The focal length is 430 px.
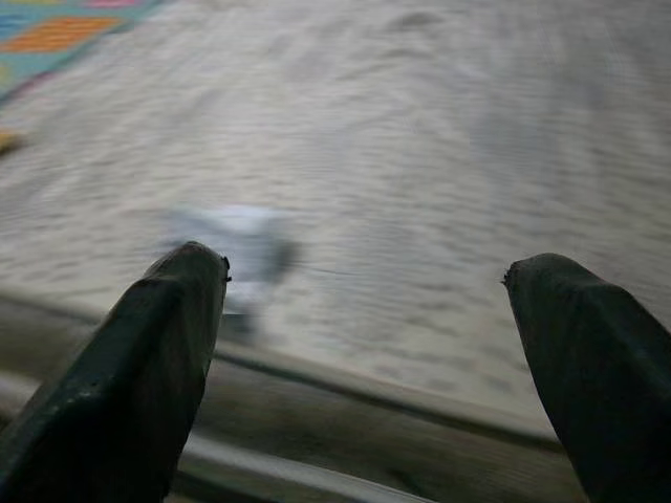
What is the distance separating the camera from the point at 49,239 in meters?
0.32

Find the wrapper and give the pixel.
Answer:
(236,246)

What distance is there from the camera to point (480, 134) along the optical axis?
0.37 metres

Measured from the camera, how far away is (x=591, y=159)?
0.33 metres

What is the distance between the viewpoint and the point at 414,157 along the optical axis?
1.141ft

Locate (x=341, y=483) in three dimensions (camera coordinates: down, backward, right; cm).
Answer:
(13.3, -24.2, 0.4)

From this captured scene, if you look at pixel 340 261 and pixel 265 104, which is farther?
pixel 265 104

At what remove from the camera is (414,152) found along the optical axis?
35.2cm

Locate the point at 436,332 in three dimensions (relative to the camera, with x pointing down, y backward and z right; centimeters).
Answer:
(4.6, -23.5, 5.7)

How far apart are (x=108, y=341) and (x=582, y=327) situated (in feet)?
0.25

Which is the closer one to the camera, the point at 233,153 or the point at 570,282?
the point at 570,282

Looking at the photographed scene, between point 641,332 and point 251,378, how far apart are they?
19.9cm

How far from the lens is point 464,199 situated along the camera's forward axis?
30.8 cm

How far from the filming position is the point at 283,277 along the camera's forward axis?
26.9 centimetres

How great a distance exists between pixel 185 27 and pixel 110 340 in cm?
67.2

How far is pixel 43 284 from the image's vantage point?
0.28 m

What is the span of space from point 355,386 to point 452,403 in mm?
48
